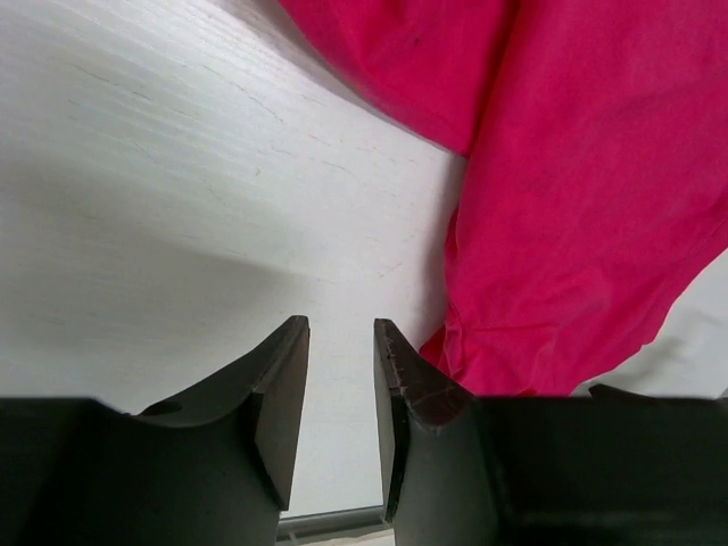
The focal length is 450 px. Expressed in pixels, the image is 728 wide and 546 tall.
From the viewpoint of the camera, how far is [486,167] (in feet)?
0.636

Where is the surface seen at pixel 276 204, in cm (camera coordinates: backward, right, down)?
(-17.1, -3.0, -2.8)

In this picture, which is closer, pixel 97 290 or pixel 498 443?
pixel 498 443

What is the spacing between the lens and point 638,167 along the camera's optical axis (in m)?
0.249

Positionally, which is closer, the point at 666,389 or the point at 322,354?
the point at 322,354

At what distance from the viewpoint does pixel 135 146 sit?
13.9 centimetres

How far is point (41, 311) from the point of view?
15.4 centimetres

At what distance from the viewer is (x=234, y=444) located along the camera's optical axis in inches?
2.47

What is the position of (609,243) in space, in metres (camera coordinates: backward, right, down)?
(-0.277, 0.158, -0.021)

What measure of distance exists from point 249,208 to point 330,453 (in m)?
0.176

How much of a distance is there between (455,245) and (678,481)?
19.0 cm

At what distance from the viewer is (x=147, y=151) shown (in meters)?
0.142

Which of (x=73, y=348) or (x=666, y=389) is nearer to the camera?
(x=73, y=348)

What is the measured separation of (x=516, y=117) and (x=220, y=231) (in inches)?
5.10

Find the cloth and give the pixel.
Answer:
(569, 171)

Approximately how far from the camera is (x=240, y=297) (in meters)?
0.186

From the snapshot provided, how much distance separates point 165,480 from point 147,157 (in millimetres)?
121

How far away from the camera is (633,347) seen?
378 mm
